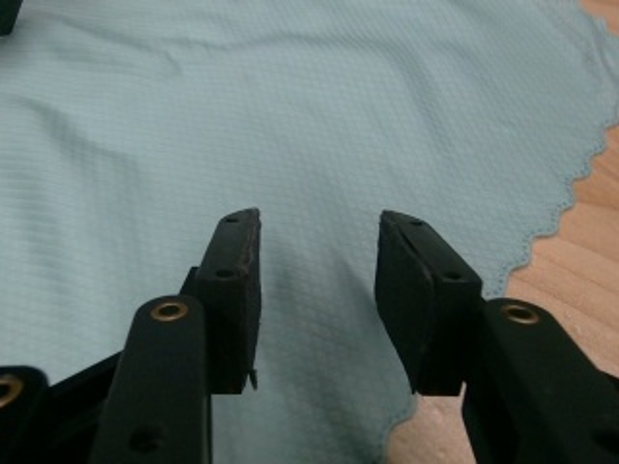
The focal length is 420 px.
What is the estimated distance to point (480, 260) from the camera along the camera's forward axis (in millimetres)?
124

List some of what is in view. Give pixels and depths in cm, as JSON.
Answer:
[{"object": "cloth", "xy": [167, 124], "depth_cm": 14.4}]

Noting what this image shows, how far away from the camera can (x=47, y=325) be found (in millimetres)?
109

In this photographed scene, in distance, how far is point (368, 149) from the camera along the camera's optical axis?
0.466 feet

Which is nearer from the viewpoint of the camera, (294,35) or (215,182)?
(215,182)

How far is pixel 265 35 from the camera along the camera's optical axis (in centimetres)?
16.9

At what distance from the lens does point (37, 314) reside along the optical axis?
0.362 feet

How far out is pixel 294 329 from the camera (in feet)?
0.365

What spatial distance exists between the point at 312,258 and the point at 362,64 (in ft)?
0.275

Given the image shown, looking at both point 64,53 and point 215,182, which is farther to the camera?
point 64,53

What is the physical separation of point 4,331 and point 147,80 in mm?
99

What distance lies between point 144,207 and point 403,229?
0.265ft

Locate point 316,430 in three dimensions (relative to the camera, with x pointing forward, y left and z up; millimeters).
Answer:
(100, -2, -47)

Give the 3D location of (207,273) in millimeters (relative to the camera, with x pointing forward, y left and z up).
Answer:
(72, 18, -7)

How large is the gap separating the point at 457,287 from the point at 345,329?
48 mm

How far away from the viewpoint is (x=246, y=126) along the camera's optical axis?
0.145 meters

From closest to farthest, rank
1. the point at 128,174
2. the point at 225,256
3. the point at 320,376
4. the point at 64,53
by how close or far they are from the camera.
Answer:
the point at 225,256 < the point at 320,376 < the point at 128,174 < the point at 64,53

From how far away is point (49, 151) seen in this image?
0.449ft
